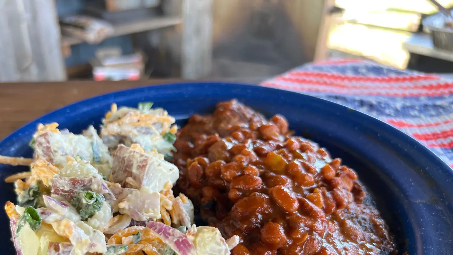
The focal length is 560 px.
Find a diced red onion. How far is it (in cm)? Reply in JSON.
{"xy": [174, 239], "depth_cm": 23.5}
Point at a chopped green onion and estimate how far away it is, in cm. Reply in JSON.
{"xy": [87, 203], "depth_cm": 24.8}
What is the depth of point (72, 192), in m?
0.25
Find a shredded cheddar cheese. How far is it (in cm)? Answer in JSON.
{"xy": [7, 159], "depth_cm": 29.5}
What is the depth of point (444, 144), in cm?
35.1
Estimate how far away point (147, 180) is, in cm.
26.8
